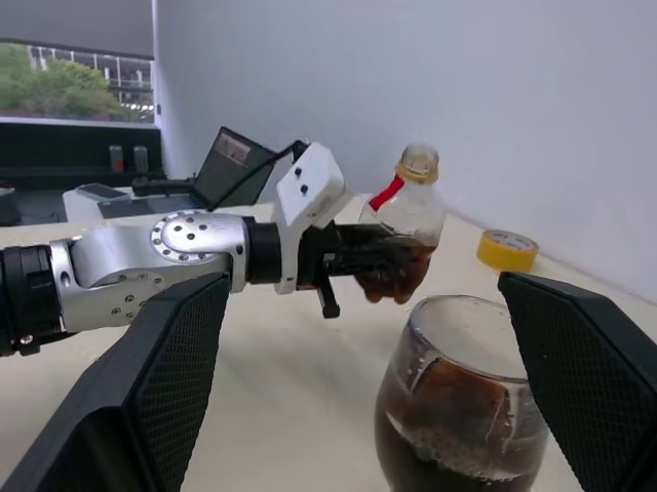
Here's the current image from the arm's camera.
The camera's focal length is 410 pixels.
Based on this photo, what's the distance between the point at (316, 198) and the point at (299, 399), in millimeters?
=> 182
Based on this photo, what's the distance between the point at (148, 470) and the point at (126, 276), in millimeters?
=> 194
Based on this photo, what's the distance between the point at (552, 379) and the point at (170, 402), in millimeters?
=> 73
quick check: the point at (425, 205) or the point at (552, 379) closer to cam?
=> point at (552, 379)
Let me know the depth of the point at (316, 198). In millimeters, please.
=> 253
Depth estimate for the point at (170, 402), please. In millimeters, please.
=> 67
